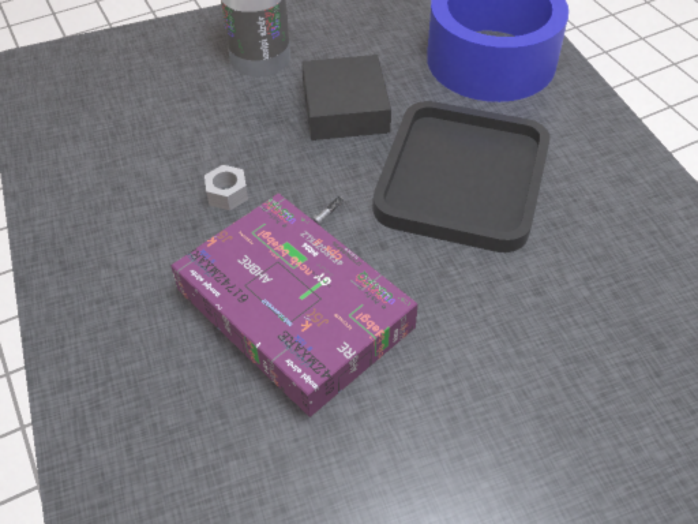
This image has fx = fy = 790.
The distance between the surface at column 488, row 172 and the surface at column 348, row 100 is 4.3 in.
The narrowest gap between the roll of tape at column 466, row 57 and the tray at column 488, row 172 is 1.0 in.
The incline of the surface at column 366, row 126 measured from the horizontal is 90°.
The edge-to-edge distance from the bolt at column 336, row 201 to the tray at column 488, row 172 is 0.8 in.
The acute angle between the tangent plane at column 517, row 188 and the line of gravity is 90°.
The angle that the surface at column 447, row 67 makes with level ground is 90°.
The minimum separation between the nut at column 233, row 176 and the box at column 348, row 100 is 2.3 in.
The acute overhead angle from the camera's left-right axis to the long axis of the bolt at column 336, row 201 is 52°.
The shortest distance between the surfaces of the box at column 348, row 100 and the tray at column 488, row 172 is 0.3 in.
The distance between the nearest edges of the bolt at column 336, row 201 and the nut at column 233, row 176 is 1.9 in.
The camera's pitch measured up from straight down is 39°.
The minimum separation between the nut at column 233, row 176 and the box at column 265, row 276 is 1.1 in.
